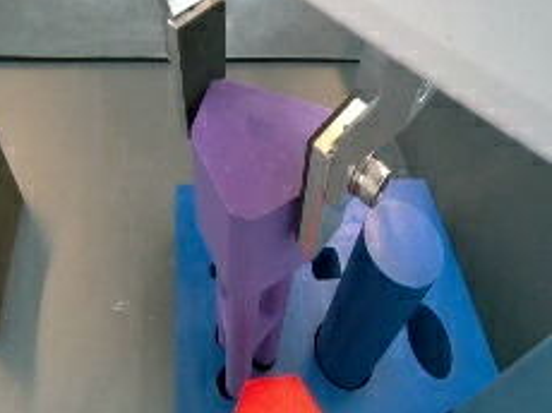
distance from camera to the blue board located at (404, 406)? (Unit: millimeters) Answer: 250mm
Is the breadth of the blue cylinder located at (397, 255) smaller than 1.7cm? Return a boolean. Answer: false
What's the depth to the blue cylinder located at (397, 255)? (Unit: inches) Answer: 7.1in
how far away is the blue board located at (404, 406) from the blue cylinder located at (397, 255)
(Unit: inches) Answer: 4.3in
